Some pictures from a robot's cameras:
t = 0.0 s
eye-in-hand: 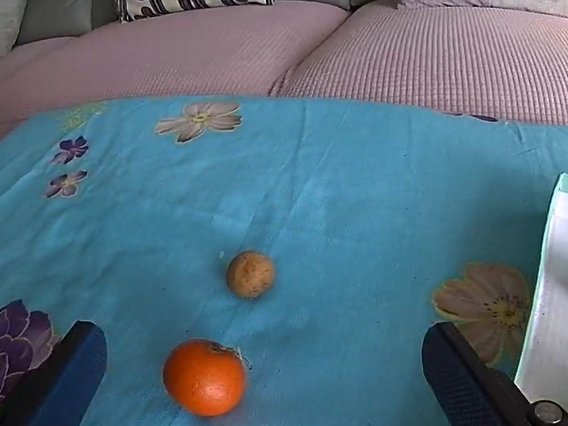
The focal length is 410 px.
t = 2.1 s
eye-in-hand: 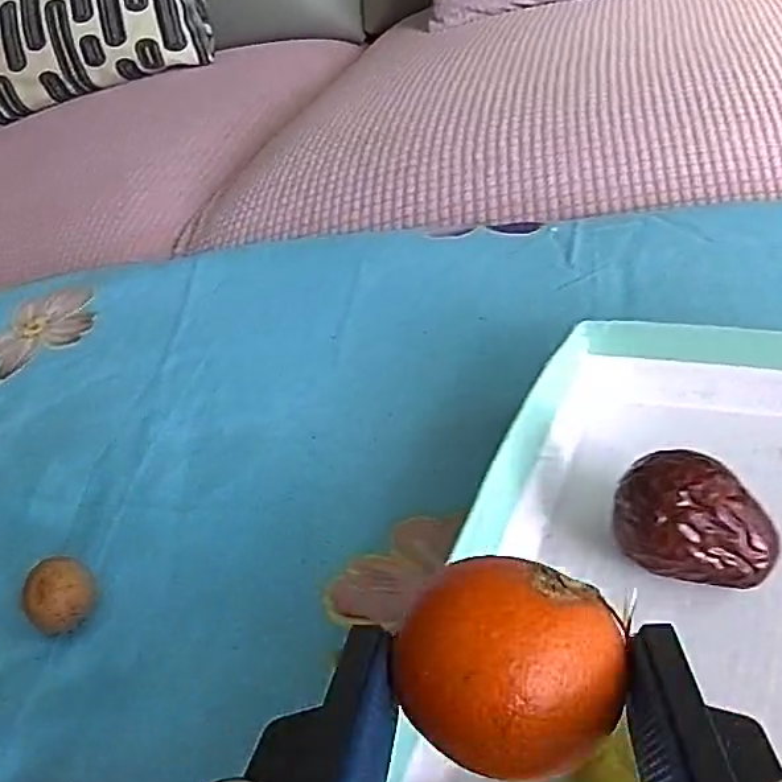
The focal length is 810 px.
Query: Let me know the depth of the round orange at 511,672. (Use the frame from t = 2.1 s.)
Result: Somewhere near 104 millimeters.
